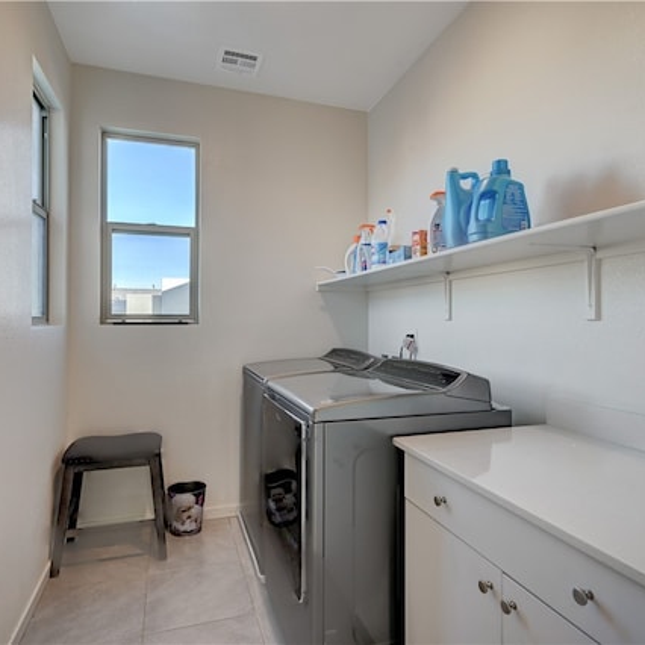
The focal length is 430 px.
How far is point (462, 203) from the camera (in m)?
1.602
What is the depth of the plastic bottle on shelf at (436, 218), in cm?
175.0
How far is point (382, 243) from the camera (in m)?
2.370
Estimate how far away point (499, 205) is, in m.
1.493
